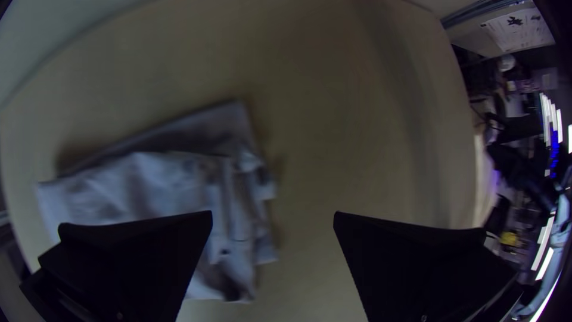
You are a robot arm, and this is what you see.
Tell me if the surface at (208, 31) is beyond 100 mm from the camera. Yes
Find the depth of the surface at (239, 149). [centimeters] About 23.6 cm
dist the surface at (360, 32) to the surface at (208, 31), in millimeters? About 279 mm
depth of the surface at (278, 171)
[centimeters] About 27.3 cm
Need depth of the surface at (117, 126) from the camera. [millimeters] About 218 mm
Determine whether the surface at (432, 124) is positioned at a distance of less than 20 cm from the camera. No
